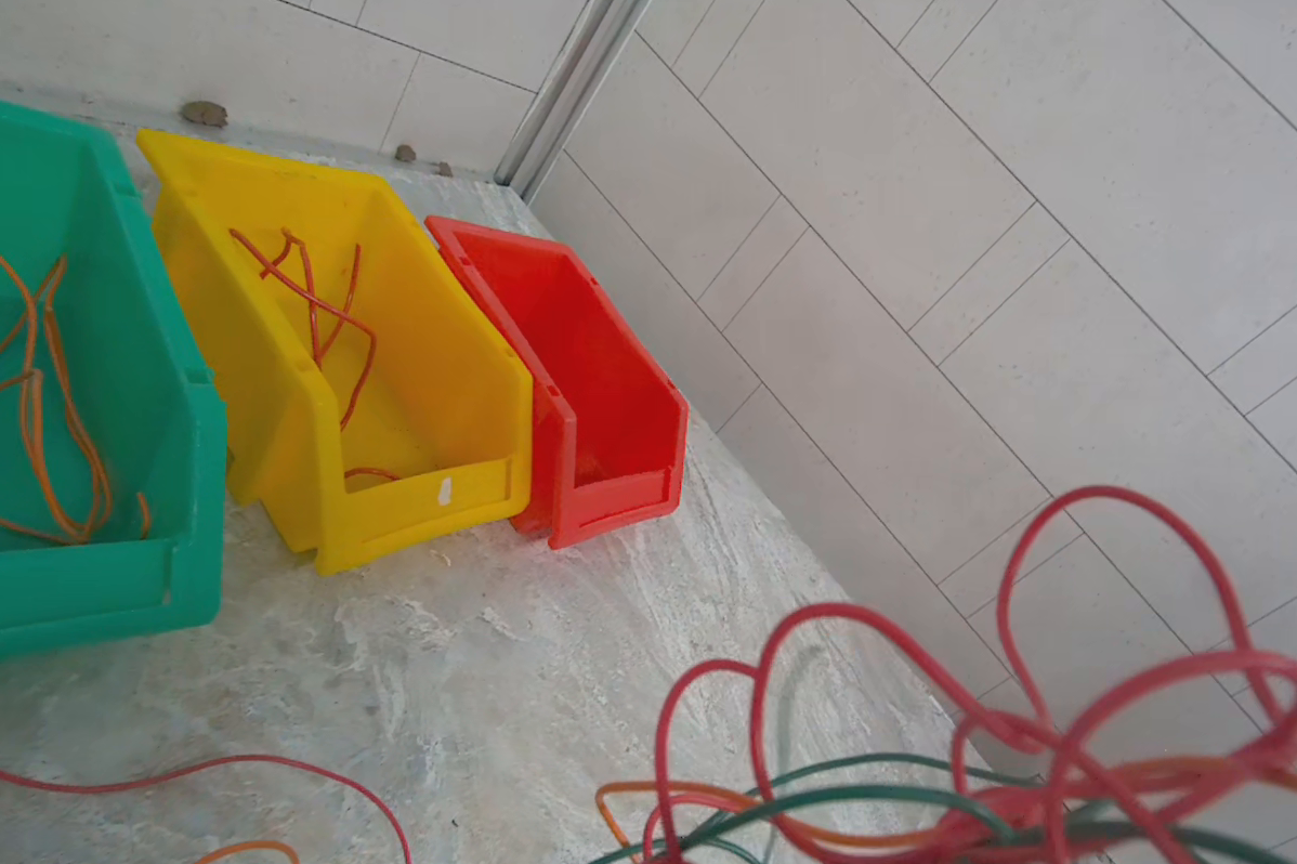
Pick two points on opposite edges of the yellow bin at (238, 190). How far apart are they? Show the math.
Actual size ≈ 17.8 cm
Edges: (300, 162), (412, 544)
Size in the image = sqrt((412 - 300)^2 + (544 - 162)^2) = 398 px
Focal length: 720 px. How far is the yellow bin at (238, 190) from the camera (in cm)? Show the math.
Distance = focal length * actual size / size in the image = 720 * 17.8 / 398 = 32.2 cm
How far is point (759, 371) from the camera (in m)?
0.664
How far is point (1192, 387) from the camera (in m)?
0.526
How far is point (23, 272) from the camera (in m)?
0.280
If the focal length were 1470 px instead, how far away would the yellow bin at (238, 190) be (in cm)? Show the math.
Distance = focal length * actual size / size in the image = 1470 * 17.8 / 398 = 65.7 cm
